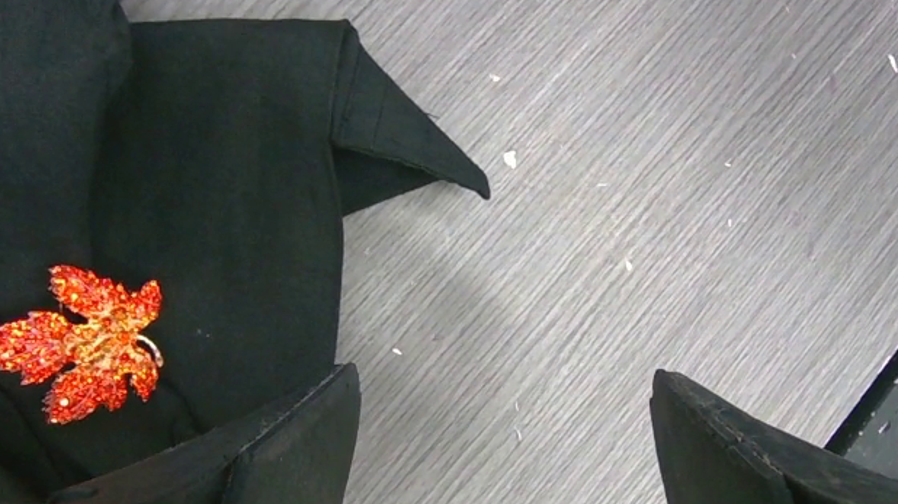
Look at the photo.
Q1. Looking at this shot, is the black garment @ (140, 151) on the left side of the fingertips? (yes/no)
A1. Yes

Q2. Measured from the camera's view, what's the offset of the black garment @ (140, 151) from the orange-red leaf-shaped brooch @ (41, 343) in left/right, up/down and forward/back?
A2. 0.8 in right, 2.2 in up, 0.5 in forward

